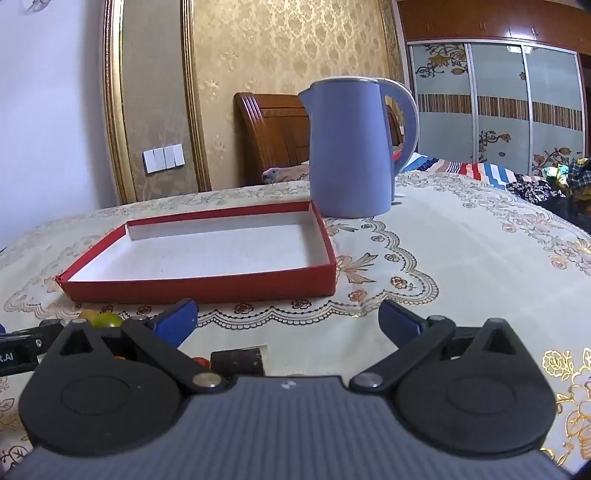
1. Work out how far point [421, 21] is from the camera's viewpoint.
The camera is 242 centimeters from point [421, 21].
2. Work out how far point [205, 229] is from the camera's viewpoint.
The camera is 42 centimeters from point [205, 229].
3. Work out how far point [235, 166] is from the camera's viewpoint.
The camera is 133 centimeters from point [235, 166].
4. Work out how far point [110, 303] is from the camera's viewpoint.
The camera is 26 centimeters from point [110, 303].
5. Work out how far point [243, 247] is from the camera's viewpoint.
The camera is 36 centimeters from point [243, 247].
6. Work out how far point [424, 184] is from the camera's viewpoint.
The camera is 61 centimeters from point [424, 184].
